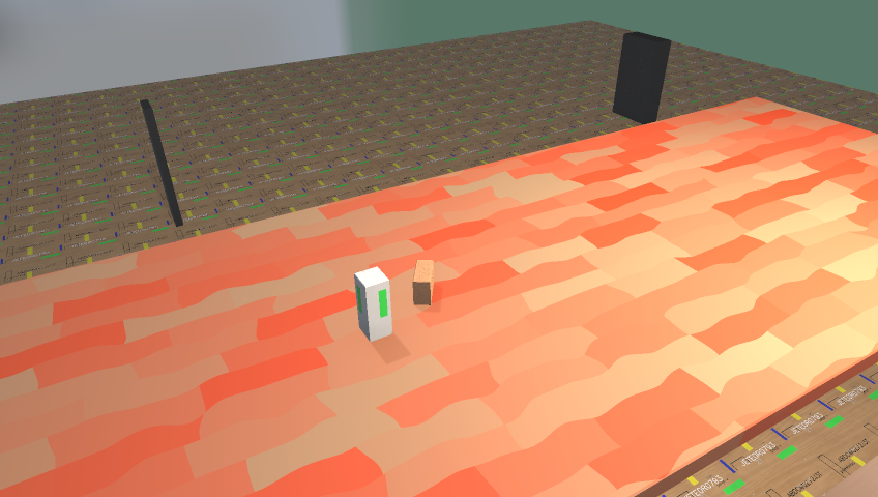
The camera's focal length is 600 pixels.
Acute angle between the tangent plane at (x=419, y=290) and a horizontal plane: 90°
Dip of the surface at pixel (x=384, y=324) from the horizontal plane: 90°
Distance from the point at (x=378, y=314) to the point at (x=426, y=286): 9.1 centimeters
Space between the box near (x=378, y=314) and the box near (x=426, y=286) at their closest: 5.3 centimeters
